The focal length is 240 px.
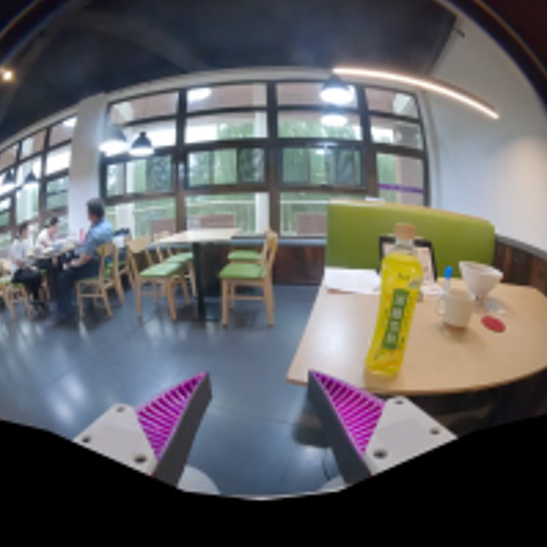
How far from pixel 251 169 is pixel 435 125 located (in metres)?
2.91

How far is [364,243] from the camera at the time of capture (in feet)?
4.73

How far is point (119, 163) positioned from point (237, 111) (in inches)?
76.77

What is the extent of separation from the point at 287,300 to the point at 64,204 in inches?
127.67

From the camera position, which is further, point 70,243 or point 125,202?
point 125,202

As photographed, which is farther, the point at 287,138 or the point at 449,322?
the point at 287,138

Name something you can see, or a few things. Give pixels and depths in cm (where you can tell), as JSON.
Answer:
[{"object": "desk", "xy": [490, 355]}, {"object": "white cup", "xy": [457, 309], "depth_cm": 42.2}, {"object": "tall yellow-green bottle", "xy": [397, 311], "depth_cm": 29.9}]

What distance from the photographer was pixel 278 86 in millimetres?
2723

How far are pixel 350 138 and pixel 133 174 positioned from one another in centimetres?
329.7

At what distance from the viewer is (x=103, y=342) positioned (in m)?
1.64

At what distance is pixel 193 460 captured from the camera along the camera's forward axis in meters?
0.80

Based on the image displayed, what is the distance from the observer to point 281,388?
1352 mm

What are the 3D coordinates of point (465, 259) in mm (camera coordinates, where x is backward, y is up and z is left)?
(-1281, 113, -1374)

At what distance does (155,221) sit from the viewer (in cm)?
325.4

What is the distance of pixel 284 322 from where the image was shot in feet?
7.26

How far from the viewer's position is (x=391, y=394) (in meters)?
0.29

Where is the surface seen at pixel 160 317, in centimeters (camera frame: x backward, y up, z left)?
(-219.0, -43.5, 112.5)

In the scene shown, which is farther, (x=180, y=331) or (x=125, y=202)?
(x=125, y=202)
